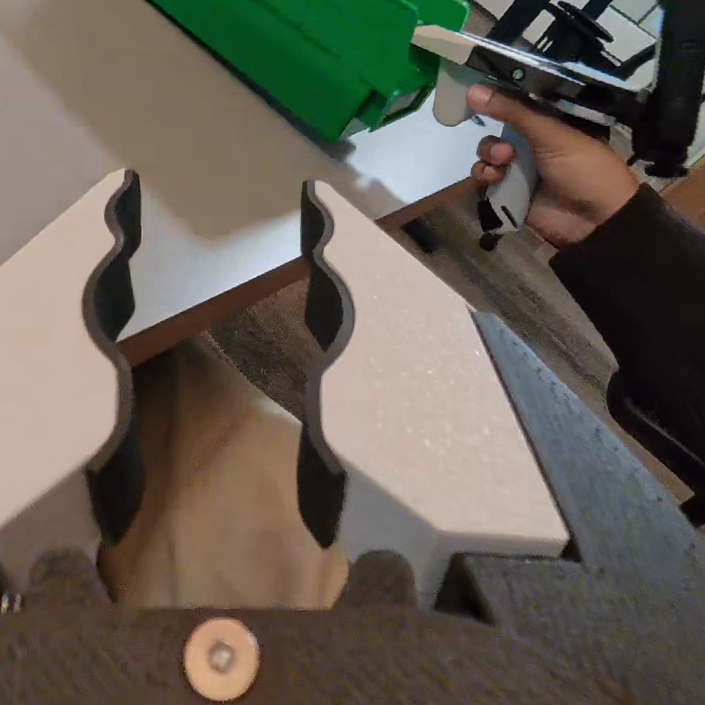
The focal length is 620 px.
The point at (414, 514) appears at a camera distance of 7.2 cm.
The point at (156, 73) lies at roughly 34.9 cm from the camera.
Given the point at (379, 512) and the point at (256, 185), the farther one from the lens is the point at (256, 185).
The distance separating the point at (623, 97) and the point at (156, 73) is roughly 28.1 cm.
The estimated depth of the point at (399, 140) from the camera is 51.7 cm.
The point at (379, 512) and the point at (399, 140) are 48.7 cm apart.
